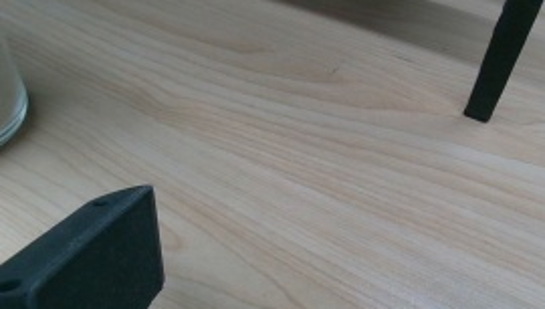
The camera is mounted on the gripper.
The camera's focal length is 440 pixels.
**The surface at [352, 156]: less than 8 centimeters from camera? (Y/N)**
N

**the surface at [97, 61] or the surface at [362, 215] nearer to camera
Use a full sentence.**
Depth-wise, of the surface at [97, 61] and the surface at [362, 215], the nearer is the surface at [362, 215].

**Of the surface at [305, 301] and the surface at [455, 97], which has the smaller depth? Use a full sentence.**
Looking at the surface at [305, 301] and the surface at [455, 97], the camera sits closer to the surface at [305, 301].

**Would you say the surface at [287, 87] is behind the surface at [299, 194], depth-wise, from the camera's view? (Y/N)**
Y

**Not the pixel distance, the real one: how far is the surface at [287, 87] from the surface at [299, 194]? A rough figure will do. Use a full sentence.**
The 3D distance between the surface at [287, 87] and the surface at [299, 194] comes to 5 centimeters.

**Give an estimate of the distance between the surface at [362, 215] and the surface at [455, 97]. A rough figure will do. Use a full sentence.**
distance from the surface at [362, 215] to the surface at [455, 97] is roughly 8 centimeters

